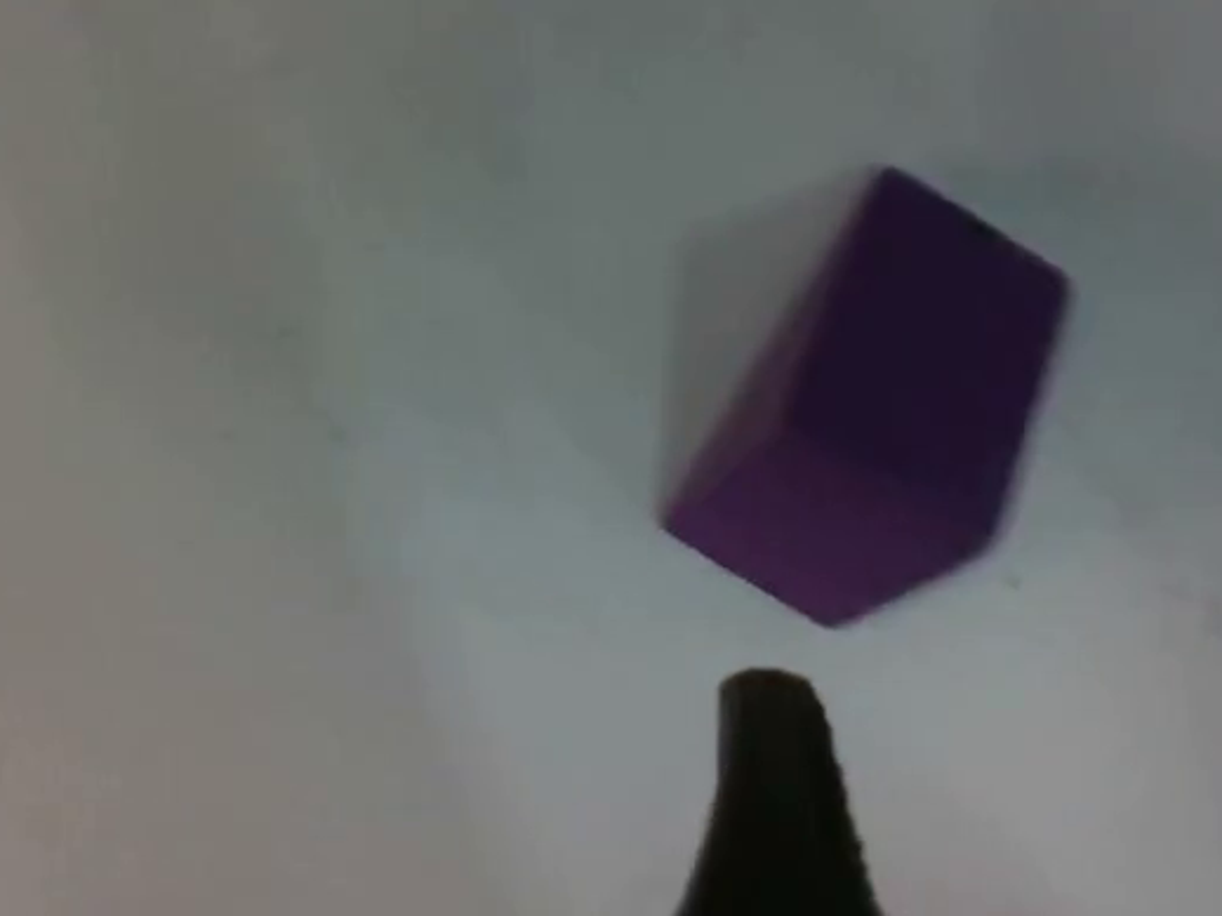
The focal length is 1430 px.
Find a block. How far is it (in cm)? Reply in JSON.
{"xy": [867, 399], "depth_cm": 16.8}
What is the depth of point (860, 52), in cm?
18.1
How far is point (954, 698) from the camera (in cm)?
20.1
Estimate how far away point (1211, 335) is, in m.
0.186
